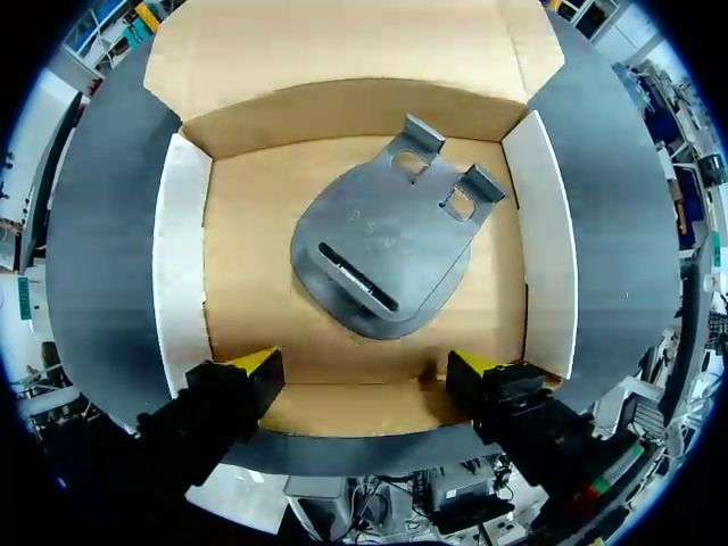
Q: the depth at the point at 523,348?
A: The camera is 11.1 centimetres from the point at 523,348.
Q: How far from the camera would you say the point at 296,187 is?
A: Its depth is about 11.7 centimetres.
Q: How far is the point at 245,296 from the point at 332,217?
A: Roughly 6.3 centimetres.
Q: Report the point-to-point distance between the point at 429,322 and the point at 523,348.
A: 6.4 centimetres or so.
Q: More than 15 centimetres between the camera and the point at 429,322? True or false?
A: False.
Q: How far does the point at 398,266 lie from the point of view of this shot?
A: Somewhere near 9.6 centimetres.
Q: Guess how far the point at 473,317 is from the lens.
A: I'd say 11.3 centimetres.
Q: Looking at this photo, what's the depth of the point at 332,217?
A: The depth is 10.0 centimetres.
